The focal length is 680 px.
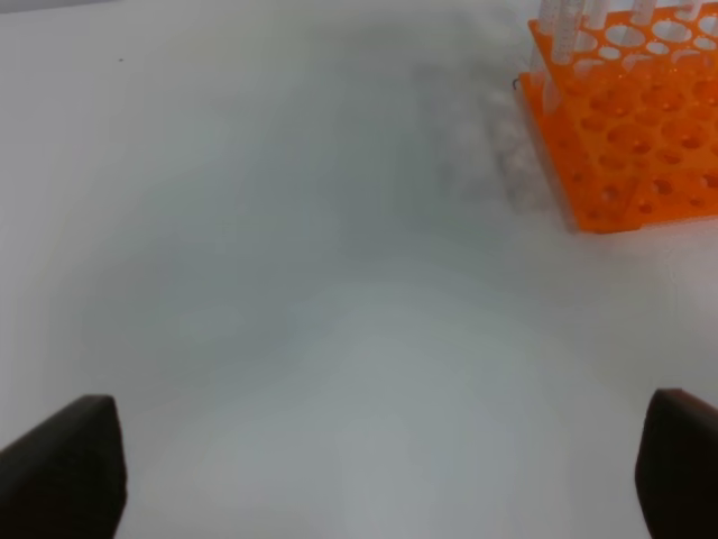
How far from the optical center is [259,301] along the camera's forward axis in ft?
1.302

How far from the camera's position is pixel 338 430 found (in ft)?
1.136

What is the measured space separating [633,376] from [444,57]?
0.300 meters

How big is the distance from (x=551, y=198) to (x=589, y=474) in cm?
18.7

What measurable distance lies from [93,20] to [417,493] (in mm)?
471

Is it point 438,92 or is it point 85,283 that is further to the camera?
point 438,92

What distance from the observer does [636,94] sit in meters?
0.443

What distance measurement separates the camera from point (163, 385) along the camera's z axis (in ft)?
1.187

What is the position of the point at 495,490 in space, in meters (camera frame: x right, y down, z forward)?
(0.065, 0.108, 0.329)

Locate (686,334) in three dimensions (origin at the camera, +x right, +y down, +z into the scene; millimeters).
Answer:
(183, 39, 386)

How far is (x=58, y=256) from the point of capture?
0.416m

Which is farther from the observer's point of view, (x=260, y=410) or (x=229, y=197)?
(x=229, y=197)

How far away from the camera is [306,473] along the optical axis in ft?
1.091

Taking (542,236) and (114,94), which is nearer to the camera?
(542,236)

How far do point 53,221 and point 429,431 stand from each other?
268mm

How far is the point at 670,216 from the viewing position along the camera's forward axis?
0.430 m

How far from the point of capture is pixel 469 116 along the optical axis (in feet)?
1.655

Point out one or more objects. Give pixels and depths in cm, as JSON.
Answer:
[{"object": "rack", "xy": [628, 125], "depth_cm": 42.4}]
